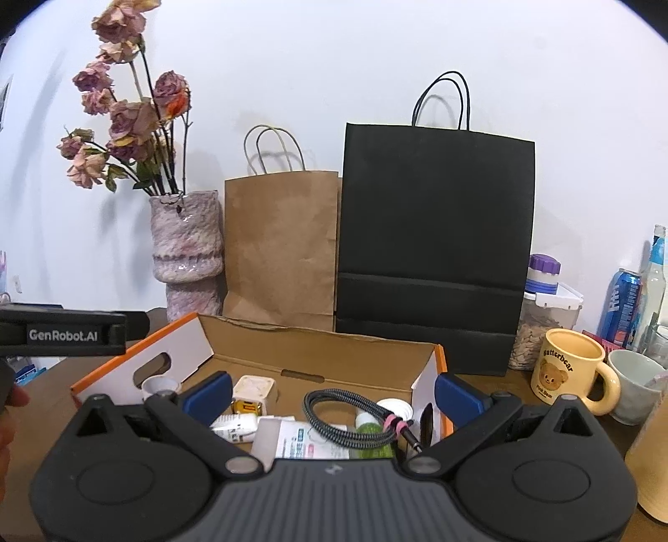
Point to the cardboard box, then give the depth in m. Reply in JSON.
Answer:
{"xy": [317, 346], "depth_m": 0.381}

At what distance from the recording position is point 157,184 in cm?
44.2

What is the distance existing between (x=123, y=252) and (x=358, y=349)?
652 millimetres

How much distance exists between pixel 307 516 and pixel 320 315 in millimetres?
434

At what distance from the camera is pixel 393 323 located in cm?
41.5

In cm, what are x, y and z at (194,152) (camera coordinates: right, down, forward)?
(-28.1, -29.7, 52.2)

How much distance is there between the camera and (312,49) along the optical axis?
41.2cm

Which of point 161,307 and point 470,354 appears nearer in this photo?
point 470,354

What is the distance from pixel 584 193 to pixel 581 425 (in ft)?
1.764

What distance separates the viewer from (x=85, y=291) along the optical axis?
0.732m

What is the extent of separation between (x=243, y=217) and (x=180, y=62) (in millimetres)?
422

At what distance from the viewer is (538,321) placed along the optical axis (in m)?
0.375

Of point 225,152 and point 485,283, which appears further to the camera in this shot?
point 225,152

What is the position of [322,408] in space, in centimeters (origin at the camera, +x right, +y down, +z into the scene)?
(-1.5, 12.3, 34.0)

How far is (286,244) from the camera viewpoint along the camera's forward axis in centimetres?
46.4

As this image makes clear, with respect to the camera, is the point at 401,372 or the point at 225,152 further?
the point at 225,152

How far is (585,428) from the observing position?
6.1 centimetres

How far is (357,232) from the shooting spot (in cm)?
39.3
